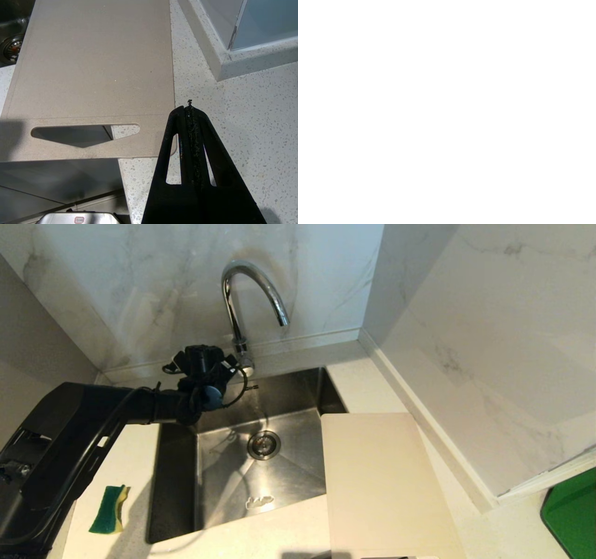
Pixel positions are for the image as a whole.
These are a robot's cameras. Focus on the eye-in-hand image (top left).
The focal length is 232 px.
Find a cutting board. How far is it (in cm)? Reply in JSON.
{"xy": [92, 71], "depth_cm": 37.8}
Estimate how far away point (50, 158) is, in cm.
30.0
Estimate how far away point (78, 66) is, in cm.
38.2
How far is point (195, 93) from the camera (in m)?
0.363
